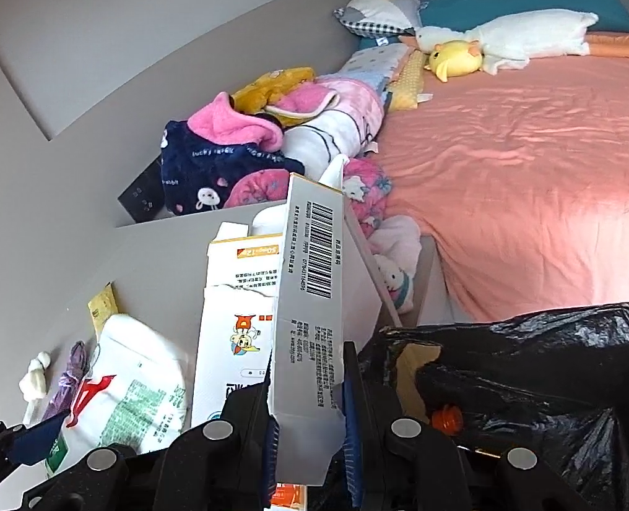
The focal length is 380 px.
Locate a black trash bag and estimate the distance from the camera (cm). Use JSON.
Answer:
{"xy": [579, 403], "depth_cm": 34.3}

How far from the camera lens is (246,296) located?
5.83 inches

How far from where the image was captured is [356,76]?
1191 millimetres

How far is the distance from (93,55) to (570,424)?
1.012 metres

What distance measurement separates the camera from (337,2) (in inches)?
60.97

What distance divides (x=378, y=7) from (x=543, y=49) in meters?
0.791

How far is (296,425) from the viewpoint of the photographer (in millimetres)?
88

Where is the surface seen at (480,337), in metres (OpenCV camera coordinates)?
(0.155, 0.076, 0.328)

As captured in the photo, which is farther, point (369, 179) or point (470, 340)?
point (369, 179)

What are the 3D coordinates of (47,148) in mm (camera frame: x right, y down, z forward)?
(-476, -193, 538)

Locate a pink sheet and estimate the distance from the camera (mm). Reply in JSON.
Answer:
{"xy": [592, 168], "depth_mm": 654}

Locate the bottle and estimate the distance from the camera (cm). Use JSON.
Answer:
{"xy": [127, 391], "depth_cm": 14.1}

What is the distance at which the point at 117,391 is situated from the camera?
0.462ft

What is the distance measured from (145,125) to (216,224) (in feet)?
1.372

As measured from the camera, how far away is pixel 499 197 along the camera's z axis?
714 millimetres

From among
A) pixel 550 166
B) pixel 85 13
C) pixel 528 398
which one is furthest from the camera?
pixel 550 166

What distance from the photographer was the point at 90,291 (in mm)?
520

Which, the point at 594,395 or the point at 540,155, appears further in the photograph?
the point at 540,155

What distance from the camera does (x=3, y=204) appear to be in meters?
0.470

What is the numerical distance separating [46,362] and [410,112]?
114.6 cm
